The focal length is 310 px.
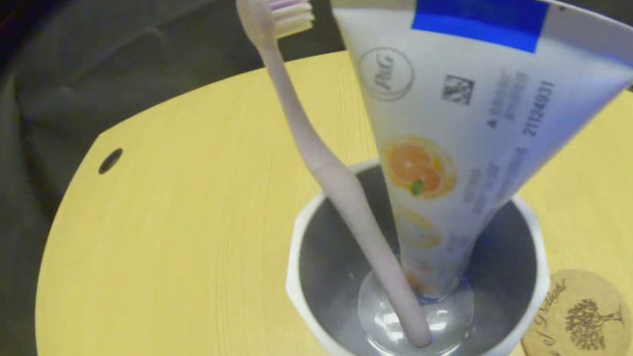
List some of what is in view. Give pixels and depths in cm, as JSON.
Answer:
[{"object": "round cork coaster", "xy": [576, 339], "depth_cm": 11.2}, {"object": "yellow desktop", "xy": [172, 269], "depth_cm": 25.5}, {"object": "pale pink toothbrush", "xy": [307, 139], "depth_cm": 10.1}, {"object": "white cup", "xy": [307, 274], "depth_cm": 9.6}, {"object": "white toothpaste tube", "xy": [471, 105], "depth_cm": 4.7}]

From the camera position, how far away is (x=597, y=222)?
171 mm

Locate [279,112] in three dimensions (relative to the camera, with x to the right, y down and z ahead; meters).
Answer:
(-0.051, -0.094, 0.387)

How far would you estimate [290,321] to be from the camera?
19.1 centimetres

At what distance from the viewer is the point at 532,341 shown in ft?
0.407

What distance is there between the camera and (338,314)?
108 millimetres

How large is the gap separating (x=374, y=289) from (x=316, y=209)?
0.216 ft

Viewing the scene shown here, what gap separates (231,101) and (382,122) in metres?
0.438

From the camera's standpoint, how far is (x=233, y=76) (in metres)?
0.539

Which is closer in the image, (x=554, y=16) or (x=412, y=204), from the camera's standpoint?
(x=554, y=16)

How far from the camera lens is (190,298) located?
0.746 feet

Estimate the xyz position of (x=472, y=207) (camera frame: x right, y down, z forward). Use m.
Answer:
(0.036, 0.007, 0.065)

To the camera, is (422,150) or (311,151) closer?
(422,150)

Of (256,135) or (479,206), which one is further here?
(256,135)

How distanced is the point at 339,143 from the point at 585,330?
28.6 cm

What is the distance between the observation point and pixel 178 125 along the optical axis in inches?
18.04

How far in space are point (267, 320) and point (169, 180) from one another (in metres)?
0.242

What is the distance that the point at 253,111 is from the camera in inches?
16.14
